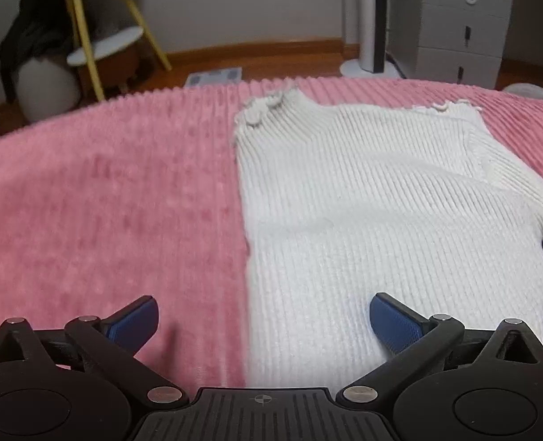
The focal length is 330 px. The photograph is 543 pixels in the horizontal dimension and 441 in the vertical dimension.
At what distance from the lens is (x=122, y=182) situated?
25.7 centimetres

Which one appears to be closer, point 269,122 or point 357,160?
point 357,160

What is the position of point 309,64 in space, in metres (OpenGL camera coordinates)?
(0.176, 0.717, -1.408)

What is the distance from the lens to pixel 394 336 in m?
0.112

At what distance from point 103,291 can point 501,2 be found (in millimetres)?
1410

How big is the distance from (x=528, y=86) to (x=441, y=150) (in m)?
1.684

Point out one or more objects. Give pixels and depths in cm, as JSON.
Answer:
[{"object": "yellow-legged table", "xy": [82, 21], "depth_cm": 98.2}, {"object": "white sweater", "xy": [372, 209], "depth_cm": 17.6}, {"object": "pink bed", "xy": [61, 214], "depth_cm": 24.2}]

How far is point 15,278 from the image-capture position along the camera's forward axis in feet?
0.666

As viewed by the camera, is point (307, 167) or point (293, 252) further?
point (307, 167)

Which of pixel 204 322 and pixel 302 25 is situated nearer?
pixel 204 322

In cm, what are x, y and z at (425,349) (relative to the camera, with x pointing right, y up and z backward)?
(4.2, -3.5, -7.9)

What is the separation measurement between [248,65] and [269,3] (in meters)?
0.329

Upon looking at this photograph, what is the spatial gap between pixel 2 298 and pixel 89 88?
157.8cm

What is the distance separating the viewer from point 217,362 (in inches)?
6.55

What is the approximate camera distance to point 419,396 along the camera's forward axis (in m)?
0.058

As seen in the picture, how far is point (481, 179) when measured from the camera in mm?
181

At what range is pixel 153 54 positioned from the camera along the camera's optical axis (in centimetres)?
149.0

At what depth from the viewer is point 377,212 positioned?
0.572 feet
